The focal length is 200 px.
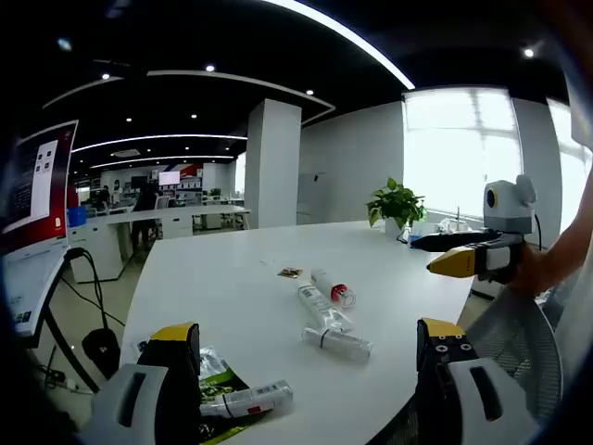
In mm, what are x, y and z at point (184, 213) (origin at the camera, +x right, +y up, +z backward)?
(-1493, 257, -2093)

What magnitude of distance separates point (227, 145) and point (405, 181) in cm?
506.8

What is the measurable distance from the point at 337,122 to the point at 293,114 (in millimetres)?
902

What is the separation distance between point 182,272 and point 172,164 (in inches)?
242.49

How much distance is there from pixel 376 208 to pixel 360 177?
194.6 cm

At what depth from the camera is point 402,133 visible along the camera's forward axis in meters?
2.342

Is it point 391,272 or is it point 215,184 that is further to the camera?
point 215,184

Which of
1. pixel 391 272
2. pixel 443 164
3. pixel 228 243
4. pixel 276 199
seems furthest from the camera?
pixel 276 199

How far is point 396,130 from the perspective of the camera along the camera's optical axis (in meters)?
2.414

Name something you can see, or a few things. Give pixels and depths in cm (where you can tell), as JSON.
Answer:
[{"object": "white tube", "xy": [320, 304], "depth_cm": 39.4}, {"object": "potted plant", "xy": [395, 205], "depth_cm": 112.7}, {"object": "red-capped tube", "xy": [334, 289], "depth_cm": 44.4}, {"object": "green sachet", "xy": [218, 373], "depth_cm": 21.1}, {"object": "clear bottle", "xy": [337, 342]}, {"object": "white table", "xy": [232, 279], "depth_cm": 53.5}]

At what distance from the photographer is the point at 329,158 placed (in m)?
3.442

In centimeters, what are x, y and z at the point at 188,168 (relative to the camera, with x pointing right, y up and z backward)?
(-364.0, 206.3, -508.1)

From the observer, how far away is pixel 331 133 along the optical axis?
3354 millimetres

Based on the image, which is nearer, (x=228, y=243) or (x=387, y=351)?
(x=387, y=351)

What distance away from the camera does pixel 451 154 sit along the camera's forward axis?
187.7 centimetres

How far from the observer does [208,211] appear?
2.309m

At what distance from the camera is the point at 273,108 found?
261.1 cm

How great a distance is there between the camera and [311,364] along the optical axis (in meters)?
0.255
